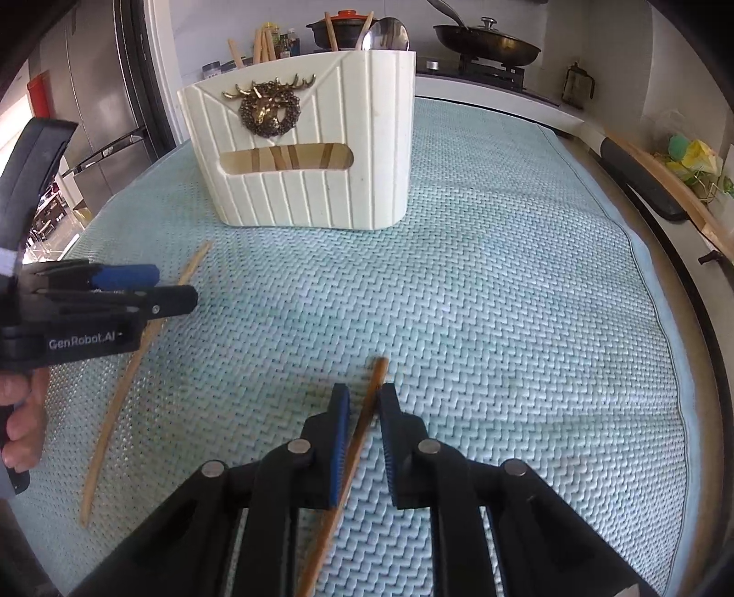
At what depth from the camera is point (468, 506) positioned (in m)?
0.048

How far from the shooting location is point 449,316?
0.152 metres

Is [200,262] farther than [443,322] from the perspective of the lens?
Yes

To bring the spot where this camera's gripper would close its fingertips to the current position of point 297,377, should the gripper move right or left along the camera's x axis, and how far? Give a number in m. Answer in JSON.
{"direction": "left", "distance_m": 0.033}

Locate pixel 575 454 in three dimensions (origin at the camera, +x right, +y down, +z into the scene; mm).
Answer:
(109, 70, 100)

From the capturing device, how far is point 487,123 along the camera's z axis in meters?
0.380

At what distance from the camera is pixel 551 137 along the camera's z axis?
0.376m

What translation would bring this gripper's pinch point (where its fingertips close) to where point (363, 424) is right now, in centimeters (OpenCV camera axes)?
(-0.1, 1.1, -0.8)

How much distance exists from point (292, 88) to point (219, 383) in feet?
0.536

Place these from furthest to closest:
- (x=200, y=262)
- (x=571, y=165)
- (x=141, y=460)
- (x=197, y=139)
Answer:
(x=571, y=165) → (x=200, y=262) → (x=197, y=139) → (x=141, y=460)

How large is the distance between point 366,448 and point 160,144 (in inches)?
38.35

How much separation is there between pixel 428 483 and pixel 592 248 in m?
0.254

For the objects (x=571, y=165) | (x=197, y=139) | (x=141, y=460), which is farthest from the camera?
(x=571, y=165)

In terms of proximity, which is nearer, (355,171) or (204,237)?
(355,171)

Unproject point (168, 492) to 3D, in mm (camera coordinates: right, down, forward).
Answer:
(-96, 86, 94)

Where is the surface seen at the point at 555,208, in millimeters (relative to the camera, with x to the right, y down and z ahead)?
(187, -105, 211)

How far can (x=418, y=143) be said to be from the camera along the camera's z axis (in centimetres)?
30.2

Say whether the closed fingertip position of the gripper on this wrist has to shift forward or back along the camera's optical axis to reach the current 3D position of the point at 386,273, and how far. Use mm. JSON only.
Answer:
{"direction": "forward", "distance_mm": 40}

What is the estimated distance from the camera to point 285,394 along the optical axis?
12.9cm

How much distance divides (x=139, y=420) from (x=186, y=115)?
0.641 ft

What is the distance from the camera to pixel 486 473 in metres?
0.061

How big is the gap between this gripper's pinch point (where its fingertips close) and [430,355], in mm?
39

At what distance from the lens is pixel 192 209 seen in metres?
0.239

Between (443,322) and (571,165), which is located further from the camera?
(571,165)

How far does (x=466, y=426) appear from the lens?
11.8 cm

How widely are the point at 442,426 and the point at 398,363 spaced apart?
0.038m

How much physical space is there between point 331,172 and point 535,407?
177 millimetres
